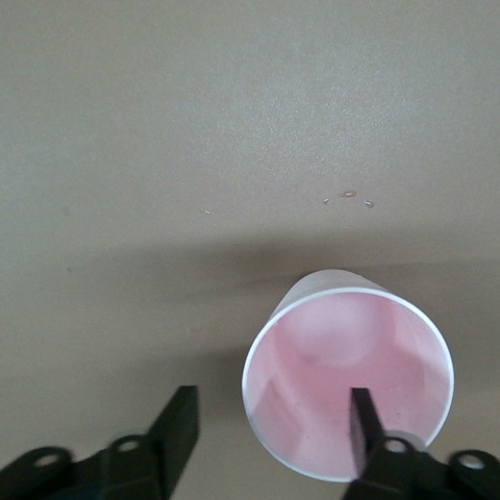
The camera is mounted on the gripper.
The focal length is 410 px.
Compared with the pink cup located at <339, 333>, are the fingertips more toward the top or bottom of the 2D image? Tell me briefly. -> The fingertips are closer to the bottom edge than the pink cup located at <339, 333>.
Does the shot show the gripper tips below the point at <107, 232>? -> Yes.
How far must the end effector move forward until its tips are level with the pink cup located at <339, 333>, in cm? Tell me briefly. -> Roughly 5.9 cm ahead of the tips.
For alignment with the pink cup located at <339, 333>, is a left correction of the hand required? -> No.
